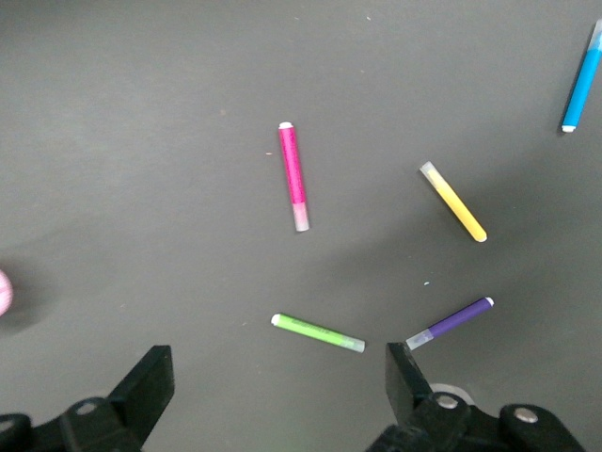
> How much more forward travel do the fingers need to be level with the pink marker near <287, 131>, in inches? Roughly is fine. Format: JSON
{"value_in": 11}
